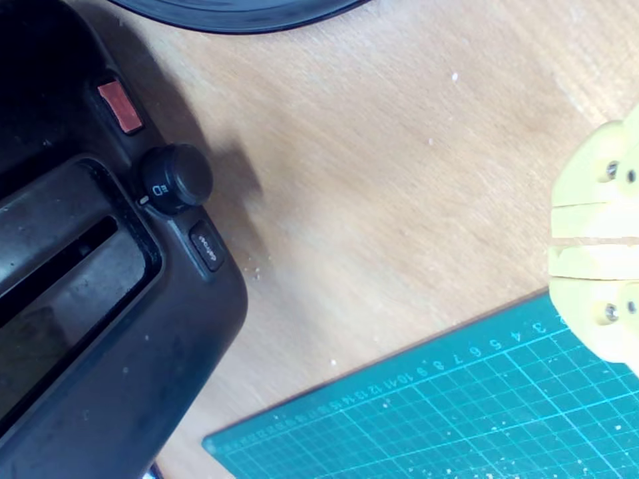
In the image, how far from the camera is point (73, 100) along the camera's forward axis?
0.227m

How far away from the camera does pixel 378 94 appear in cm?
26.1

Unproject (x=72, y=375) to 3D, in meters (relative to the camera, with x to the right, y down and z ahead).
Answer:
(-0.102, 0.056, 0.196)

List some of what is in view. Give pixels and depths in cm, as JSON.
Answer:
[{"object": "toaster", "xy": [32, 266], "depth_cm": 19.3}]

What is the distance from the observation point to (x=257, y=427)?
47.0 centimetres

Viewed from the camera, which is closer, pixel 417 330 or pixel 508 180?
pixel 508 180

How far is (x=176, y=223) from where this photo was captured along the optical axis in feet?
0.874

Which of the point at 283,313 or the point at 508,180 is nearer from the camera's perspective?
the point at 508,180

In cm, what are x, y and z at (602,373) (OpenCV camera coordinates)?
(16.5, 7.9, 30.4)

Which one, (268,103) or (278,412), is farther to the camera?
(278,412)

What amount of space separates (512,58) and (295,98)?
109 millimetres

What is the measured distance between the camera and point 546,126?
24.4 cm

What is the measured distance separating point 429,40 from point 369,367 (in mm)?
234

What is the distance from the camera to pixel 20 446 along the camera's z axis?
17.1cm

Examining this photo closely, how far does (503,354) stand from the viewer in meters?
0.323

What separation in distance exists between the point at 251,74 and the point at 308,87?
34mm

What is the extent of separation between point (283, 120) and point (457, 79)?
9.6 centimetres

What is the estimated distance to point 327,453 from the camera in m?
0.449
